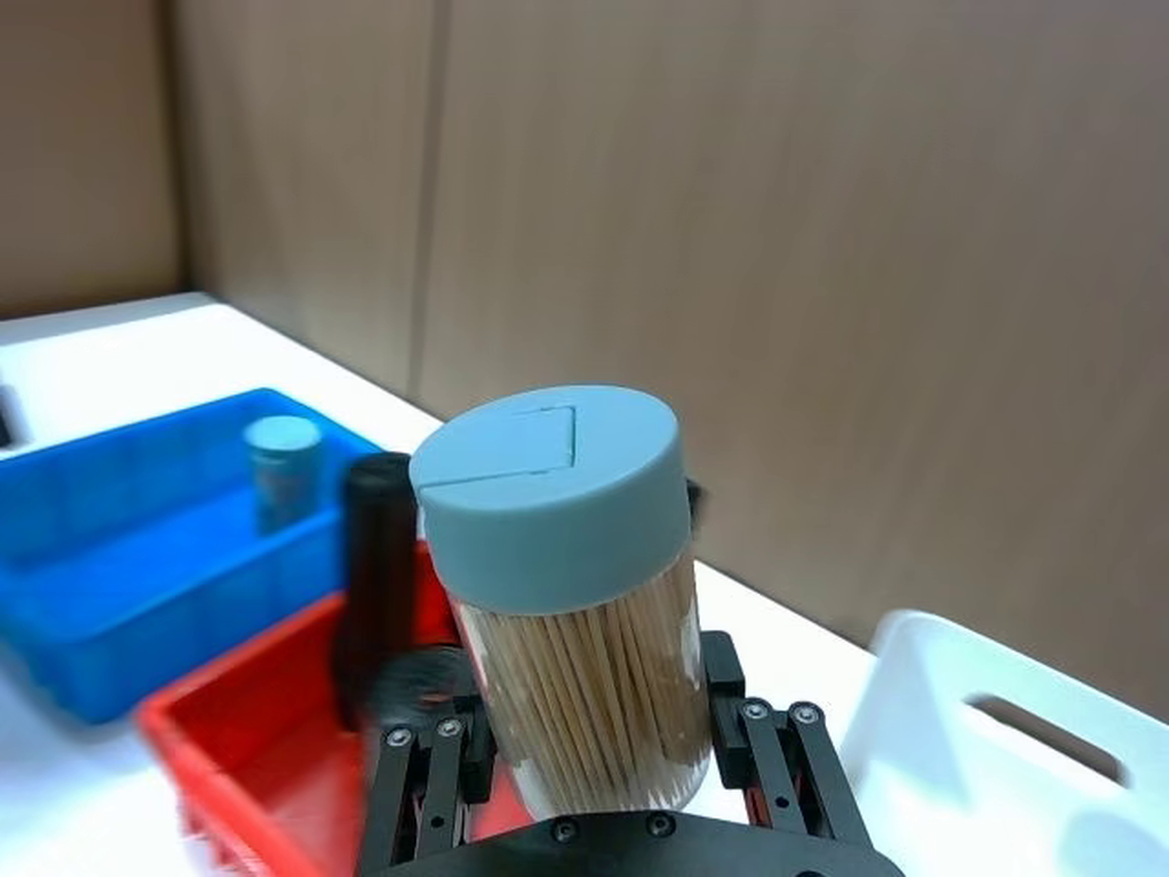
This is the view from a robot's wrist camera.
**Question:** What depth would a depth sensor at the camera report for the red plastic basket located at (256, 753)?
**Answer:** Roughly 37.5cm.

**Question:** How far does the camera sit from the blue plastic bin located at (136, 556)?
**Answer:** The depth is 49.4cm.

